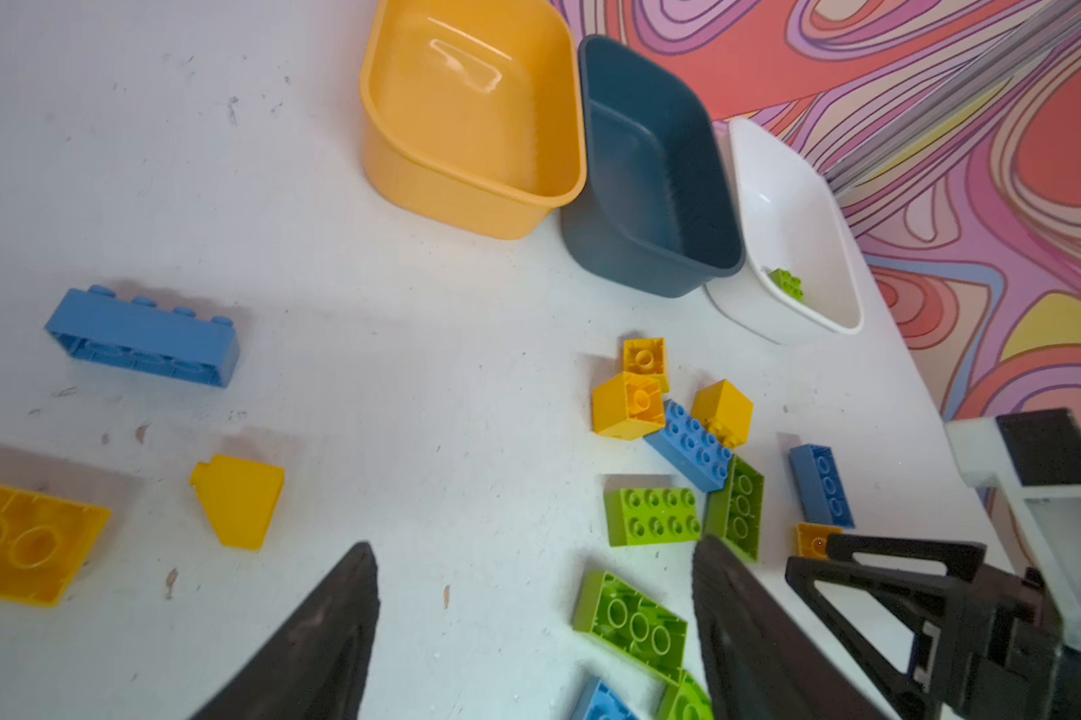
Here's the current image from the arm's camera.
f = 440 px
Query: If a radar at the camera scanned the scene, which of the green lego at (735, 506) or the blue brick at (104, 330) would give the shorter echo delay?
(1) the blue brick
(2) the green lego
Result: (1) the blue brick
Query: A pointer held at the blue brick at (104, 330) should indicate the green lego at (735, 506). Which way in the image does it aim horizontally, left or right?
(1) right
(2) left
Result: (1) right
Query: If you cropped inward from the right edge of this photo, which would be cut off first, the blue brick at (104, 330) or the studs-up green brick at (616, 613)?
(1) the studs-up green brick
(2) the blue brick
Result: (1) the studs-up green brick
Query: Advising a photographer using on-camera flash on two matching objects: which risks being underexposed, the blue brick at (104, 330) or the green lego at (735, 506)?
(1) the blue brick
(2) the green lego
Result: (2) the green lego
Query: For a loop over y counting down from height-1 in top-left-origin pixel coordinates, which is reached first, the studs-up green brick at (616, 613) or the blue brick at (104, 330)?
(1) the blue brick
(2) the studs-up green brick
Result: (2) the studs-up green brick
